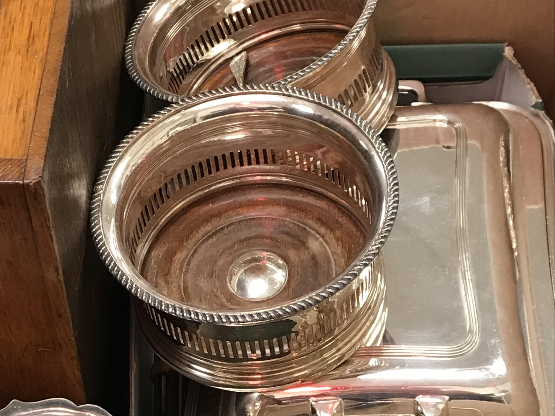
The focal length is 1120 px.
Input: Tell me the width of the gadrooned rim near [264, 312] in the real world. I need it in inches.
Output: Close to 6.2 inches.
